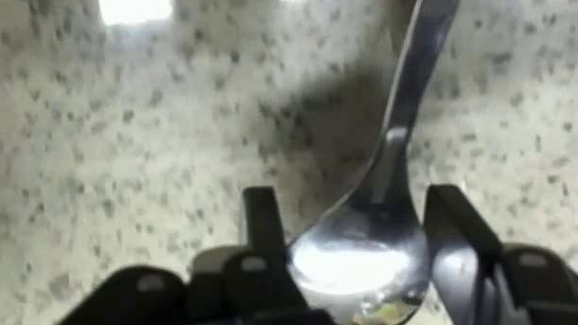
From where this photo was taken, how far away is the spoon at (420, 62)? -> It's about 158mm away.
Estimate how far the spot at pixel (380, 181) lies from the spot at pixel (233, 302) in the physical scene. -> Estimated: 64mm.
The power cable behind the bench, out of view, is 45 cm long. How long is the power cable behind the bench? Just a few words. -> 45 cm long
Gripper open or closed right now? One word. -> Open
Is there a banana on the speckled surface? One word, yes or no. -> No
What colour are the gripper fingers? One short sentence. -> The gripper fingers are black.
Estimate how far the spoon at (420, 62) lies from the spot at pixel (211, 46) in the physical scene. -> Approximately 49mm.
